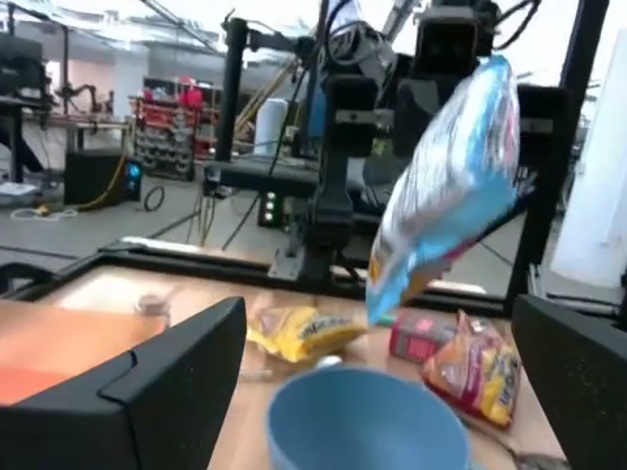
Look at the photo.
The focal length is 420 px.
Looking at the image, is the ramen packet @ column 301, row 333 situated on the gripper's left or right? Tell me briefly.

Left, I think.

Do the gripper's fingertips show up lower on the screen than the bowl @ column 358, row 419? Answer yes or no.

No.

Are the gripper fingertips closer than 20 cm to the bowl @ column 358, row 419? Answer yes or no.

No.

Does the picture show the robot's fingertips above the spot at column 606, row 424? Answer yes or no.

Yes.

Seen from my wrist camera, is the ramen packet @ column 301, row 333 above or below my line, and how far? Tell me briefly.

Jog 22.2 cm down.

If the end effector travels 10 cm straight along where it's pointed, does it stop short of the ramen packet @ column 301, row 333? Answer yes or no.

Yes.

